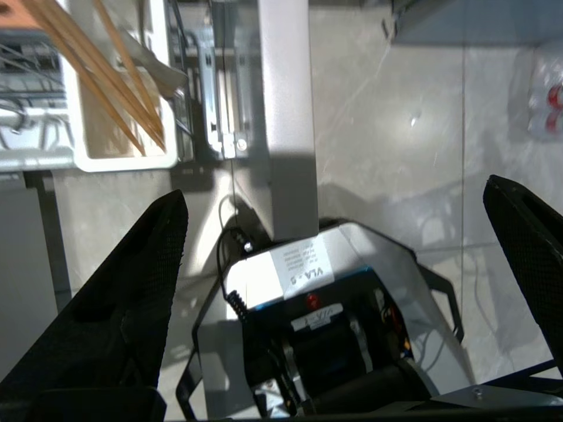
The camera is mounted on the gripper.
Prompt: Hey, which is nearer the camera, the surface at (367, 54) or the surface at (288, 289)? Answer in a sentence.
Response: It's the surface at (288, 289).

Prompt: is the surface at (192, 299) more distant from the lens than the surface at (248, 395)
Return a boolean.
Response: True

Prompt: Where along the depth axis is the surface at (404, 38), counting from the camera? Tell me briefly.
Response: Roughly 865 millimetres.

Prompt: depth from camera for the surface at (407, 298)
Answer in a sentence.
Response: That's 740 millimetres.

